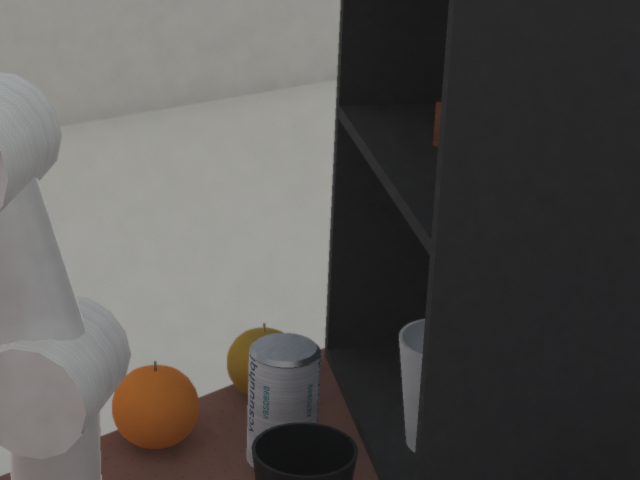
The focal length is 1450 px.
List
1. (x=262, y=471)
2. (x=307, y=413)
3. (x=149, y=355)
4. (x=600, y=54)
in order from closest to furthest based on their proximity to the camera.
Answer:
(x=600, y=54)
(x=262, y=471)
(x=307, y=413)
(x=149, y=355)

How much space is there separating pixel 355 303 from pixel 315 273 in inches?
92.30

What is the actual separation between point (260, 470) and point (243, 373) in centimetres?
29.0

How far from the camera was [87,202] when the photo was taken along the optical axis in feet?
14.13

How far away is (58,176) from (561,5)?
357.1 centimetres

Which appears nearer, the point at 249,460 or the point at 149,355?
the point at 249,460

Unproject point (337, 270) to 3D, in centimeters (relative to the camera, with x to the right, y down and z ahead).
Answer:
(1.8, 3.2, 152.8)

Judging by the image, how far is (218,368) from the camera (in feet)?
11.04

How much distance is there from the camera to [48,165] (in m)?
1.08

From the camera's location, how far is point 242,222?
4.21 meters

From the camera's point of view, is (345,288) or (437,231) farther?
(345,288)

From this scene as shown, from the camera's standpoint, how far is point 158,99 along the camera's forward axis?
5.15 meters

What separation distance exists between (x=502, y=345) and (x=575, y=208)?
0.13 m

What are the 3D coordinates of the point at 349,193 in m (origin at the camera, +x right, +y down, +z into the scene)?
(0.030, -0.048, 1.497)

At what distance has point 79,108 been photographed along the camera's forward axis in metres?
4.97

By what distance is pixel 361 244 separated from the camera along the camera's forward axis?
1522mm

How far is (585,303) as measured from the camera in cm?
117.2

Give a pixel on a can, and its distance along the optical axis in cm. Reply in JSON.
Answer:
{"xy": [281, 383], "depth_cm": 130.3}
